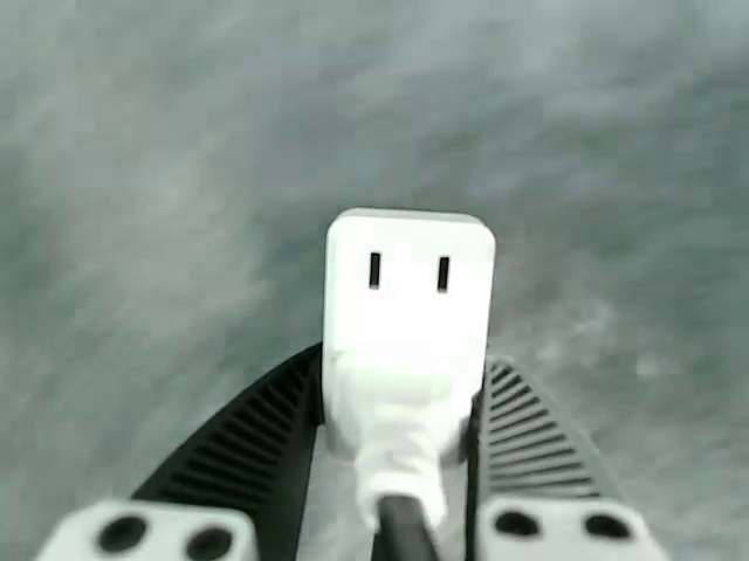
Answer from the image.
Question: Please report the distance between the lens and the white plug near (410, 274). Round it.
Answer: 10 centimetres

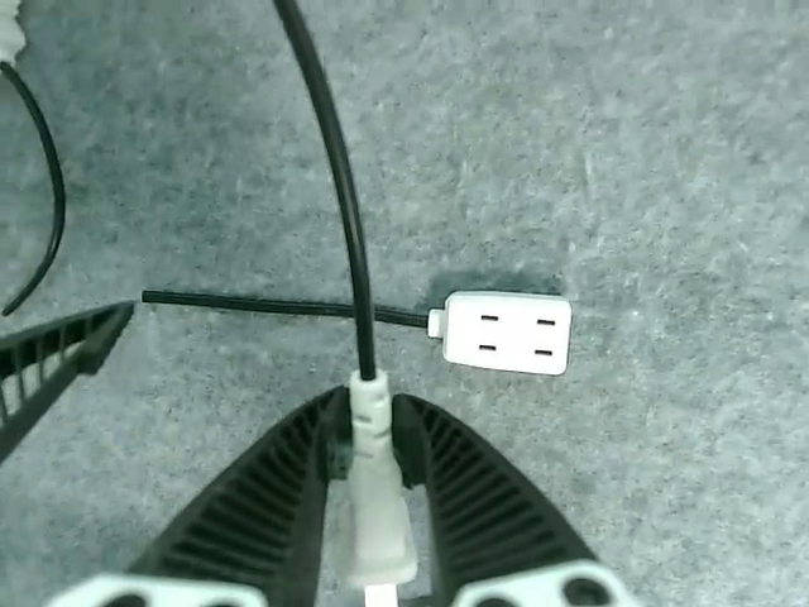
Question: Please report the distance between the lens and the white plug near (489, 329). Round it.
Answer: 23 centimetres

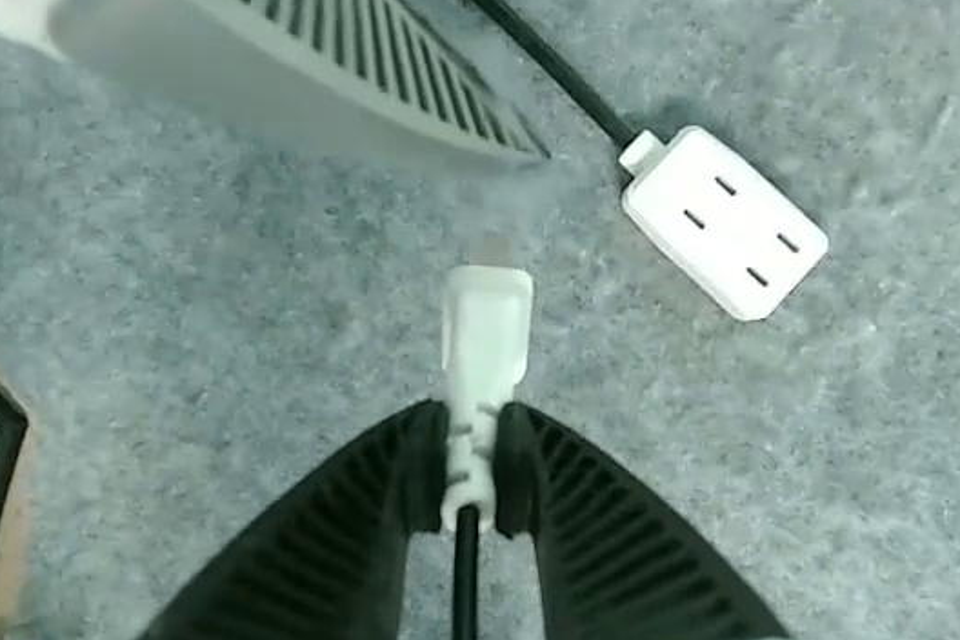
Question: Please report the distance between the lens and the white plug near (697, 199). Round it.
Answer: 21 centimetres

